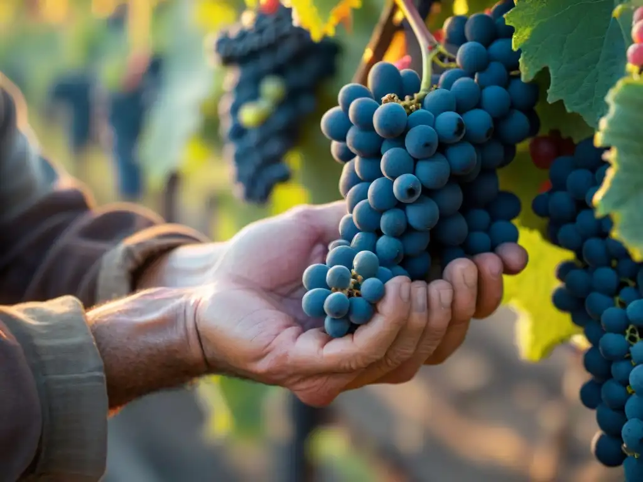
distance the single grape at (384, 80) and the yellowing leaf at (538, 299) 18.5 cm
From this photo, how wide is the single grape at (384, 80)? 1.6 cm
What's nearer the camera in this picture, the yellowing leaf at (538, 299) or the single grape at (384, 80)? the single grape
